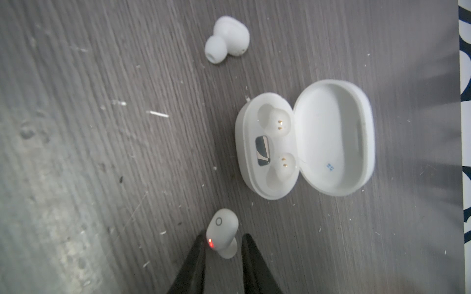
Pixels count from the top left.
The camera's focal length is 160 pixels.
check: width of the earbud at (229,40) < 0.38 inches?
No

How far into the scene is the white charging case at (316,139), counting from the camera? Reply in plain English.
The white charging case at (316,139) appears at a camera distance of 3.8 inches.

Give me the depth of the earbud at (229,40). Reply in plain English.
Relative to the camera, the earbud at (229,40) sits at a depth of 3.6 inches.

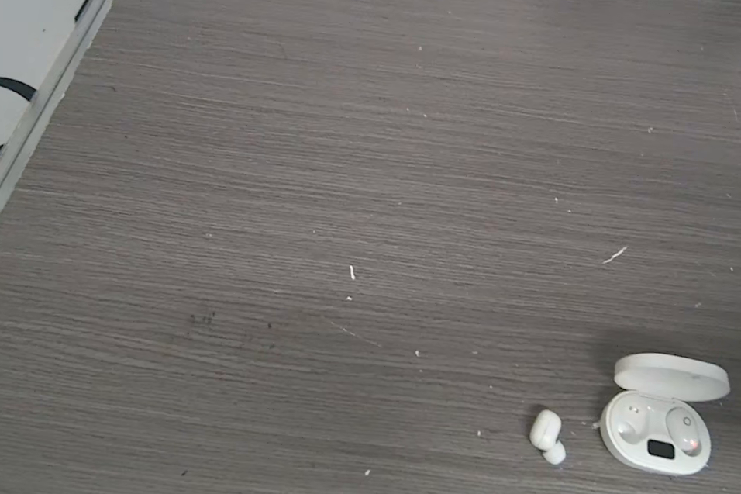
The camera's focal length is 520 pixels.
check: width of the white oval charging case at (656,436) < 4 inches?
Yes

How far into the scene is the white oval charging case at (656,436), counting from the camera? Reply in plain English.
The white oval charging case at (656,436) appears at a camera distance of 11.7 inches.

